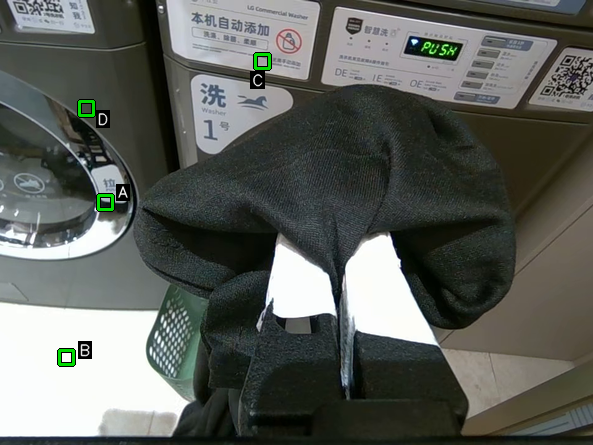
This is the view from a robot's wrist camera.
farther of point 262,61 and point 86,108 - point 86,108
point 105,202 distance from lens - 814 millimeters
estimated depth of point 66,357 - 1125 millimeters
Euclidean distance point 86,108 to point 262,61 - 307 millimeters
